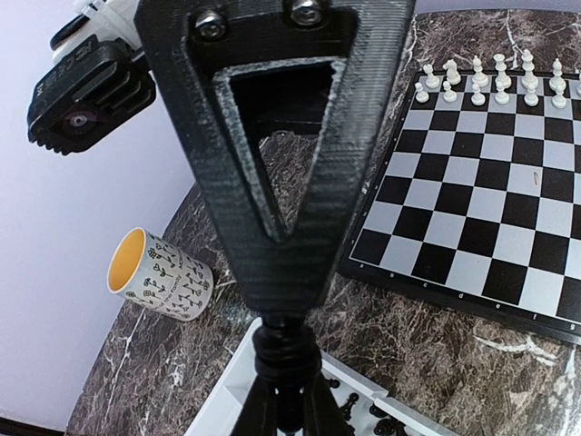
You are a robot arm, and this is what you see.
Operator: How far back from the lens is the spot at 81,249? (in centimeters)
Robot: 49.1 cm.
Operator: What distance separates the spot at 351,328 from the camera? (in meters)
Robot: 0.269 m.
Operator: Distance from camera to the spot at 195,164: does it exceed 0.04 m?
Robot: Yes.
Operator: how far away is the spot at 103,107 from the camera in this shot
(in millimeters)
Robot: 106 mm.
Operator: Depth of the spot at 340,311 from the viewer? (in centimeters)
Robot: 28.4 cm.
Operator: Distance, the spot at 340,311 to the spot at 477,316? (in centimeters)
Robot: 12.6 cm.
